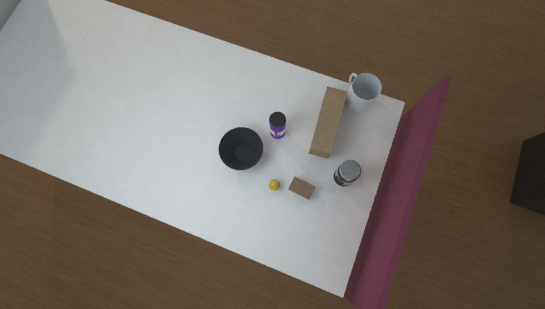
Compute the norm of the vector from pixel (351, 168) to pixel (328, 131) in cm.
15.4 cm
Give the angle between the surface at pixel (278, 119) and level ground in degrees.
0°
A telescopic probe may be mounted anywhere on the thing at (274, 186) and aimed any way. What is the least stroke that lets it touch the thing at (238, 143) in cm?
7.5 cm
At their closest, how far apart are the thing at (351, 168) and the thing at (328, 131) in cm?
4.6 cm
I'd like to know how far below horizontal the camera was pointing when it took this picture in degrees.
76°
